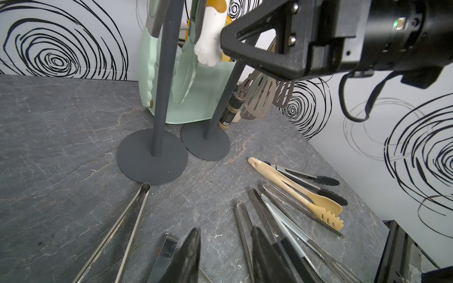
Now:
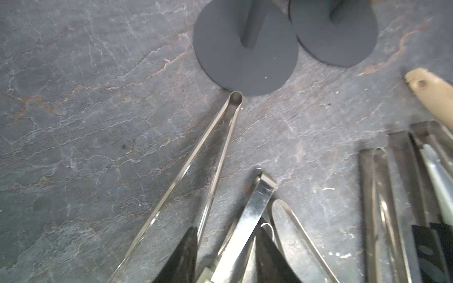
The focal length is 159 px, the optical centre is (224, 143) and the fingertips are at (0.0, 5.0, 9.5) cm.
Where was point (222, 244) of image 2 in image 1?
out of view
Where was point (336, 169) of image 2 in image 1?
[221, 221]
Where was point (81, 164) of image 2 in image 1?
out of view
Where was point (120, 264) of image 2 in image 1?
out of view
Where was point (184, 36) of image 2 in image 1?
[109, 154]
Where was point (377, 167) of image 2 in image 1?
[242, 212]
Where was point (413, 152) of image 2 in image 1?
[257, 199]
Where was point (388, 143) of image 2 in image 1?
[248, 198]
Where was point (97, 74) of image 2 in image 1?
[24, 187]
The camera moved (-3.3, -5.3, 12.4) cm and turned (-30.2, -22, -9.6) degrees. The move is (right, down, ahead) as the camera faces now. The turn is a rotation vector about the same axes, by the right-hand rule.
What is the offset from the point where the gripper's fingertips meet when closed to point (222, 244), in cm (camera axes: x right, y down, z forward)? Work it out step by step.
Match in image 1: out of view, so can't triangulate
Estimated depth ~ 17.2 cm
Right of the camera ~ -0.3 cm
Down from the camera ~ 10.3 cm
Offset = (right, down, depth) - fingertips = (-0.3, 10.3, 17.2) - (0.0, 5.0, 9.5) = (-0.3, 5.3, 7.7) cm
Between the fingers? no
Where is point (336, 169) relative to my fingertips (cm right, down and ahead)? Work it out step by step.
Match in image 1: (221, 221)
Lens distortion: small
Without the rotation = (221, 221) rotated by (30.2, 22, 9.6) degrees = (277, 136)
Disparity in x = 277 - 336 = -59 px
Pixels from centre = 277 - 224 = 53 px
Depth = (focal length * move right - pixels from centre * move ahead) / disparity = (159 * (-3.3) - 53 * 12.4) / (-59) = (-524.7 - 657.2) / (-59) = -1181.9 / (-59) = 20.0 cm
Right of the camera = (x - centre x) * depth / focal length = (336 - 224) * 20.0 / 159 = 14.1 cm
Down from the camera = (y - centre y) * depth / focal length = (169 - 143) * 20.0 / 159 = 3.3 cm
Offset = (right, down, depth) - fingertips = (14.1, 3.3, 20.0) - (0.0, 5.0, 9.5) = (14.1, -1.7, 10.5) cm
Between the fingers? no
